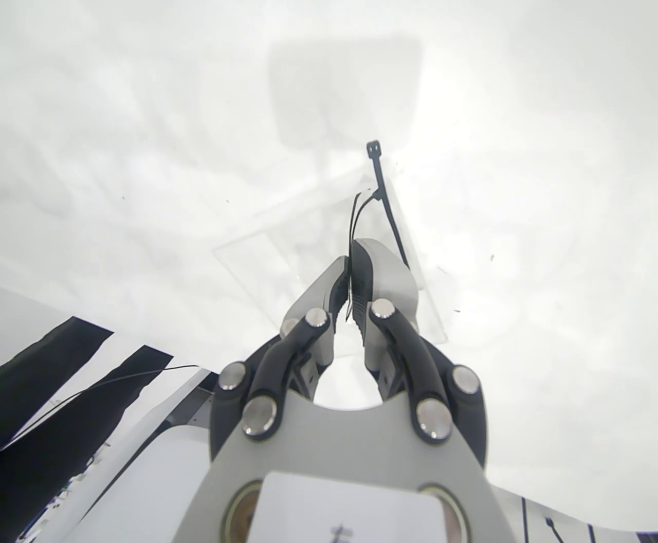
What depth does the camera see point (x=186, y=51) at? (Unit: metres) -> approximately 0.107 m
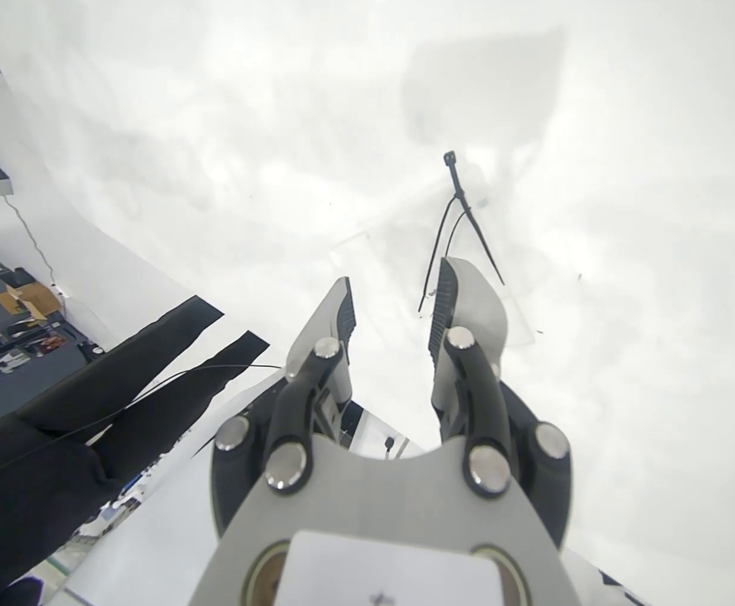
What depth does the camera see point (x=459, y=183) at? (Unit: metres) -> approximately 0.142 m
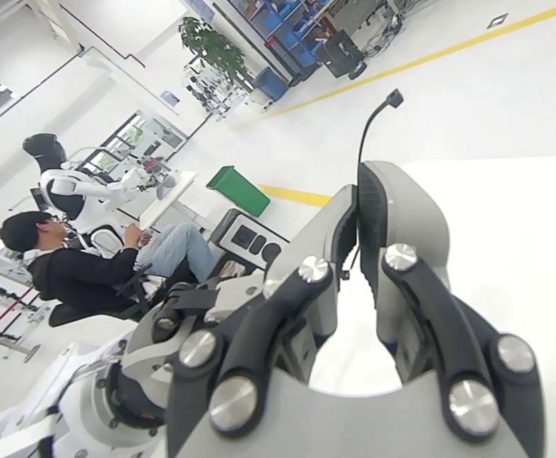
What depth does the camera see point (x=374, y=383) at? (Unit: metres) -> approximately 0.353 m
